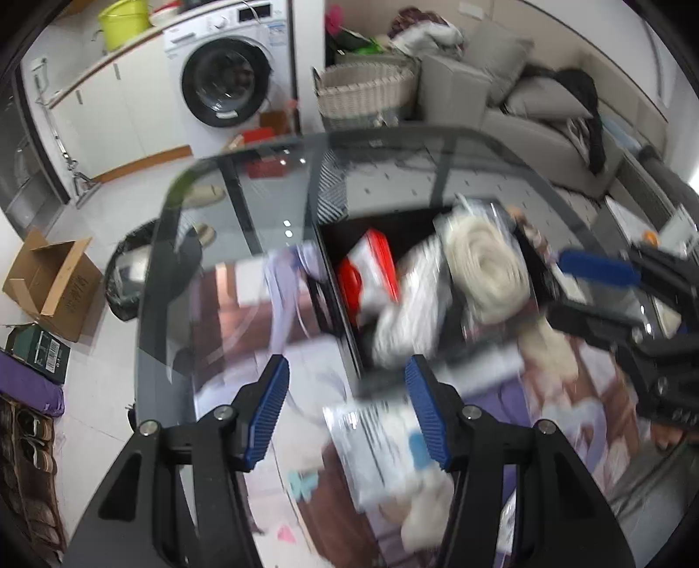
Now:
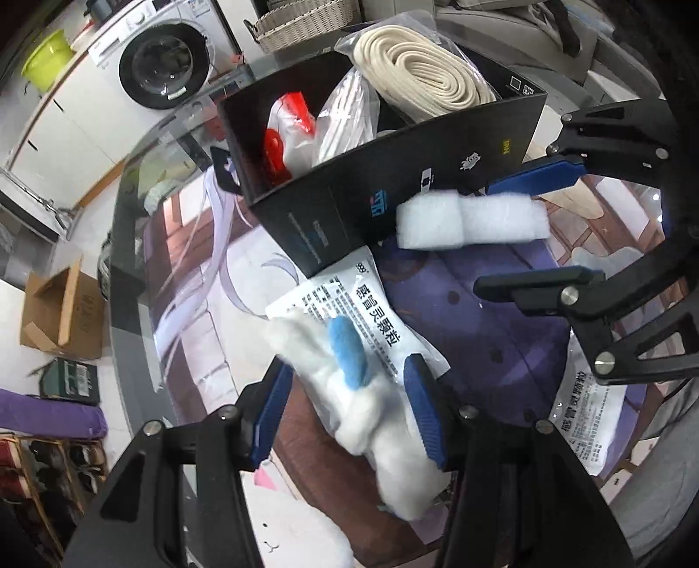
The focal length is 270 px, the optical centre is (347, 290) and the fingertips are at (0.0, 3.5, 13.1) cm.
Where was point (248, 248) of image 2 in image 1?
[306, 358]
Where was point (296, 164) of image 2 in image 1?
[370, 309]
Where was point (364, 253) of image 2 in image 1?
[406, 388]
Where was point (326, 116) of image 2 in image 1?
[409, 285]
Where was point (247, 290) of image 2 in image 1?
[301, 395]
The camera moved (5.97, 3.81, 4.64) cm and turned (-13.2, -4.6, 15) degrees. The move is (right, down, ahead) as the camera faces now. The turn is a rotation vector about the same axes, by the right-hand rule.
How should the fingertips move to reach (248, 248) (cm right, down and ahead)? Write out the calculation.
Same point in image 1: (306, 358)
Lens distortion: small
Corrected for the turn = (306, 358) rotated by (13.2, 4.6, -15) degrees = (339, 300)
Parallax in x = 339 − 248 = 91 px
Pixels from centre = 339 − 347 = -8 px
Depth = (focal length × move right − pixels from centre × move ahead) ÷ parallax = (270 × 5.97 − (-8) × 4.64) ÷ 91 = (1611.9 − (-37.12)) ÷ 91 = 1649.02 ÷ 91 = 18.1 cm
Right of the camera ≈ -7.1 cm
Down from the camera ≈ -3.0 cm
Offset = (right, down, depth) − fingertips = (-7.1, -3.0, 18.1) − (0.0, 3.5, 13.1) = (-7.1, -6.5, 5.0) cm
Is that point where the fingertips would close? no
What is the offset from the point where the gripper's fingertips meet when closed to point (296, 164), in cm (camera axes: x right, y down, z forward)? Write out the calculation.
Same point in image 1: (370, 309)
Lens distortion: small
Corrected for the turn = (370, 309) rotated by (13.2, 4.6, -15) degrees = (388, 237)
Parallax in x = 388 − 296 = 92 px
Pixels from centre = 388 − 347 = 41 px
Depth = (focal length × move right − pixels from centre × move ahead) ÷ parallax = (270 × 5.97 − 41 × 4.64) ÷ 92 = (1611.9 − 190.24) ÷ 92 = 1421.66 ÷ 92 = 15.5 cm
Right of the camera ≈ -3.2 cm
Down from the camera ≈ -8.0 cm
Offset = (right, down, depth) − fingertips = (-3.2, -8.0, 15.5) − (0.0, 3.5, 13.1) = (-3.2, -11.5, 2.4) cm
Is that point where the fingertips would close? no
